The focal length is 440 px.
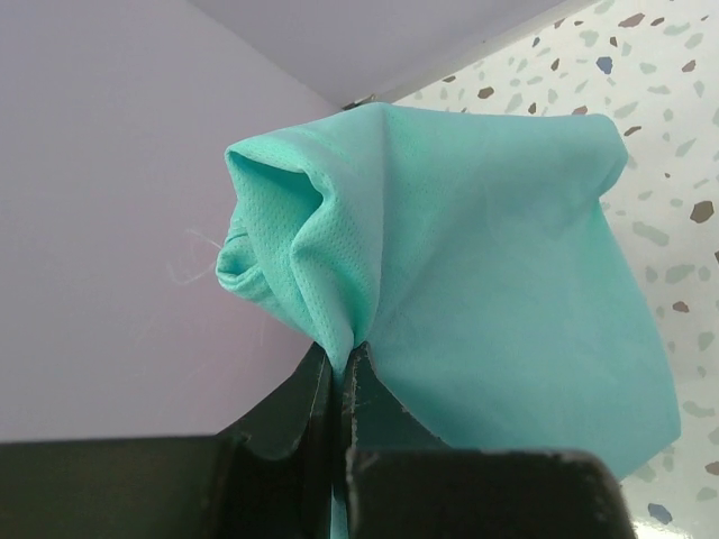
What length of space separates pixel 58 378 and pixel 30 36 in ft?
0.895

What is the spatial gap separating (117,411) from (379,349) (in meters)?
0.298

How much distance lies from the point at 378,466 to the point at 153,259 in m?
0.410

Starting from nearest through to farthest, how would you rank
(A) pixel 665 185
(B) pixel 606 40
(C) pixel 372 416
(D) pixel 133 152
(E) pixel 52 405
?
1. (C) pixel 372 416
2. (E) pixel 52 405
3. (A) pixel 665 185
4. (D) pixel 133 152
5. (B) pixel 606 40

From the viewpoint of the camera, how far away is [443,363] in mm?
160

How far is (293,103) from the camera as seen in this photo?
578mm

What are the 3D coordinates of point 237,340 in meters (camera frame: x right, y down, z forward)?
(-0.132, 0.069, 0.447)

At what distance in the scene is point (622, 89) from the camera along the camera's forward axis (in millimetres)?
404

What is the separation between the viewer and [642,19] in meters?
0.404

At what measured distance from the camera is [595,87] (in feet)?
1.380

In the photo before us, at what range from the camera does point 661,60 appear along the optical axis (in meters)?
0.388

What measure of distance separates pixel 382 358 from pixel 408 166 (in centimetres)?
6.8

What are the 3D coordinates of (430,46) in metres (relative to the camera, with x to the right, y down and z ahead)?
(0.078, -0.276, 0.530)

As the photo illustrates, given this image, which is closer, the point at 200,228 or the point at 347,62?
the point at 200,228

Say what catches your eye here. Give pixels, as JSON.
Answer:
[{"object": "teal t-shirt", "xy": [483, 271]}]

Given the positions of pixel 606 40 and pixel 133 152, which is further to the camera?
pixel 606 40

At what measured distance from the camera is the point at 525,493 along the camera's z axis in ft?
0.103

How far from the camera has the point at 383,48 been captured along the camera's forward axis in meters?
0.536
